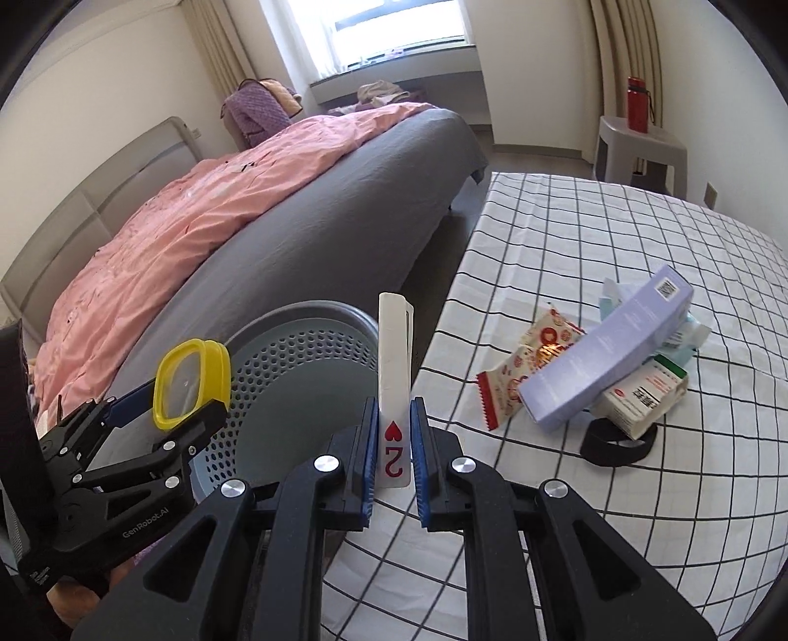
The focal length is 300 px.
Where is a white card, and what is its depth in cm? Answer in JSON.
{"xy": [394, 375], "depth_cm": 12.5}
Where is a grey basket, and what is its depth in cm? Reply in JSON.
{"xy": [296, 355], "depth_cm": 38.8}
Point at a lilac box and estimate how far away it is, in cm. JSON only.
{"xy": [606, 350], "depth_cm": 15.9}
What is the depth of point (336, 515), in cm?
6.3
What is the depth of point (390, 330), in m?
0.134
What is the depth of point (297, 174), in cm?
57.3
